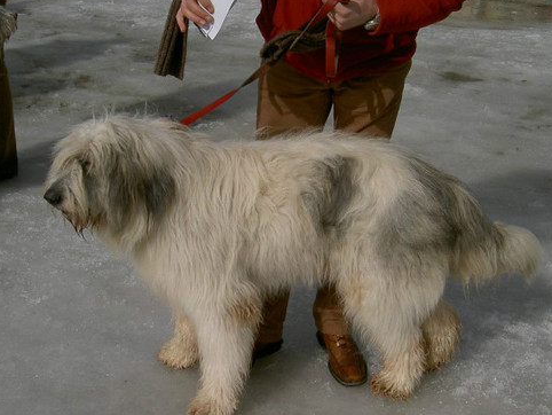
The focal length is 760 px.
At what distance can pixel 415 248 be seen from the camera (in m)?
2.59

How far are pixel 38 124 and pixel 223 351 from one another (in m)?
3.36

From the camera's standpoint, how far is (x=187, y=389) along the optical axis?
9.48 ft

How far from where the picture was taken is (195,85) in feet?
20.7

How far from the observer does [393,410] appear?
2.83 metres

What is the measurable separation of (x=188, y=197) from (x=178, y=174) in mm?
82

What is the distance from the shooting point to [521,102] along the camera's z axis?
6.06 meters

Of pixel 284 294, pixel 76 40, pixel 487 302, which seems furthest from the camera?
pixel 76 40

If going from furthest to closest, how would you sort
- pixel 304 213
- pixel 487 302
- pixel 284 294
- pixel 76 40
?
pixel 76 40
pixel 487 302
pixel 284 294
pixel 304 213

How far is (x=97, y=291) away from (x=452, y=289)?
169cm

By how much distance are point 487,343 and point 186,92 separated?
3.65 m

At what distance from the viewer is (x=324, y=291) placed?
303cm

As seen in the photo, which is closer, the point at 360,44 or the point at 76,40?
the point at 360,44

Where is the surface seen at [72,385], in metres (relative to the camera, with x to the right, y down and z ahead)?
(-0.78, 0.69, 2.87)

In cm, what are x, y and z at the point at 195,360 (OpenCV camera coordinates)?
(-32, 61, 300)

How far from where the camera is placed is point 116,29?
7791mm

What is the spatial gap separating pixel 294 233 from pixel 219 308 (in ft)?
1.19

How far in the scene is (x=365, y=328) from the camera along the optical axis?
2.79 metres

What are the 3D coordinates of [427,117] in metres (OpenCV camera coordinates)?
(1.12, -0.66, 5.67)

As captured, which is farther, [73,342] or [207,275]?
[73,342]

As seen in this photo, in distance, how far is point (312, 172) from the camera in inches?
99.3

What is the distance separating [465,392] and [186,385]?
108 cm
